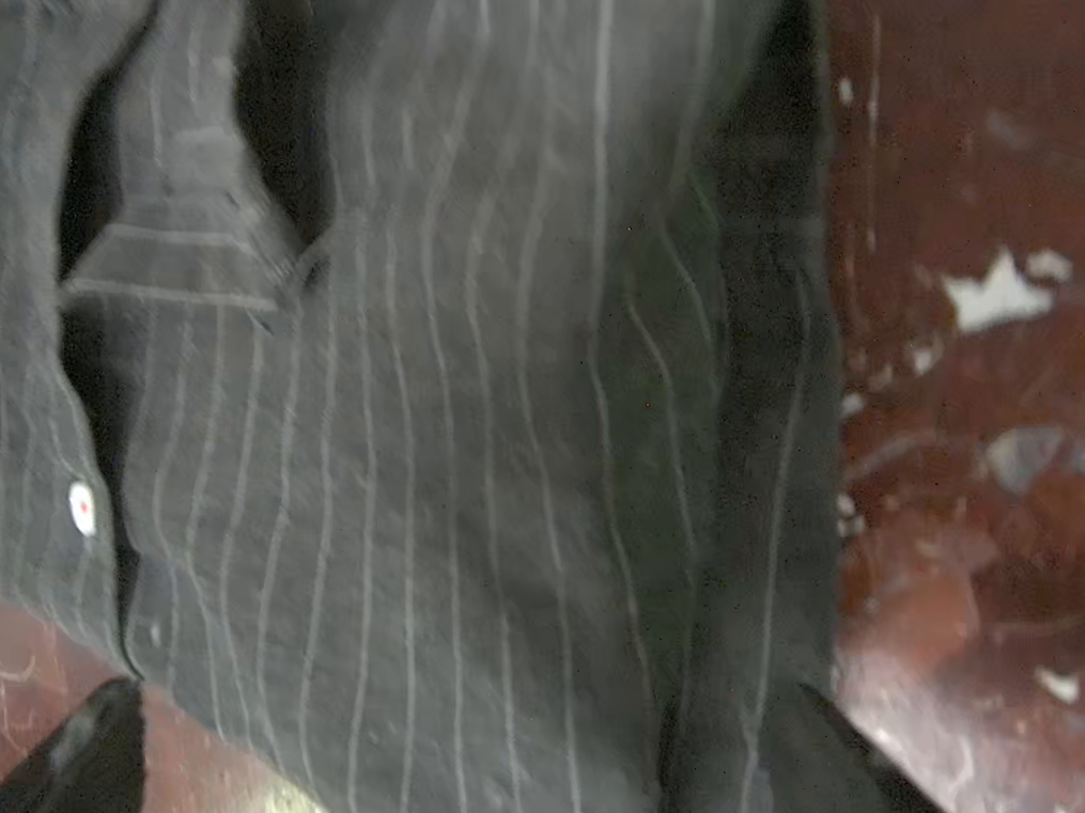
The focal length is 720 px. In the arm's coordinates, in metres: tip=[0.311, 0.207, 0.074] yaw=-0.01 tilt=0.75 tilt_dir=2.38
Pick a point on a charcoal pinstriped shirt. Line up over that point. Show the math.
Charcoal pinstriped shirt: at (495, 464)
Going straight down, the gripper lands at: (511, 652)
Error right in the image ≈ -0.002 m
Error up in the image ≈ 0.027 m
Image right, in the arm's axes = (cos(yaw), sin(yaw)) = (cos(-0.01), sin(-0.01)) = (1.000, -0.010)
Image up, in the arm's axes = (-sin(yaw), cos(yaw)) = (0.010, 1.000)
Move = error right × image right + error up × image up = -0.002 × (1.000, -0.010) + 0.027 × (0.010, 1.000) = (-0.002, 0.027) m
New position = tip + move = (0.311, 0.207) + (-0.002, 0.027) = (0.309, 0.234) m
Distance to move = √((-0.002)² + 0.027²) = 0.027 m
Lined up to begin with (within 0.02 m)? 0.027 ≥ 0.02, so no
